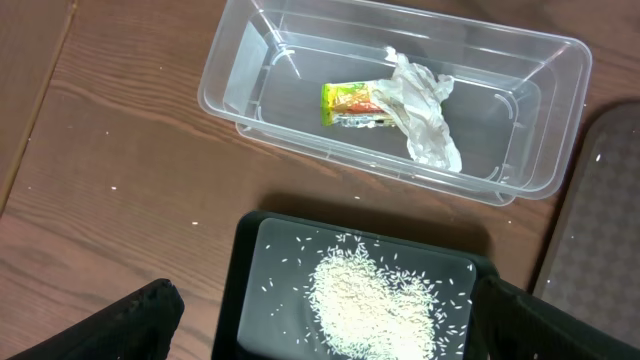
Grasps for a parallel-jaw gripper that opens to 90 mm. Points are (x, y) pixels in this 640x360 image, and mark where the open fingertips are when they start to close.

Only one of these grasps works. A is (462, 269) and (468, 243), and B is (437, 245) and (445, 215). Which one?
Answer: A

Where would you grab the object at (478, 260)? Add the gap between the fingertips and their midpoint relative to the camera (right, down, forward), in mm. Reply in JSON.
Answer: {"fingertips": [[449, 265], [457, 239]], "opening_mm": 29, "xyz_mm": [141, 77, 348]}

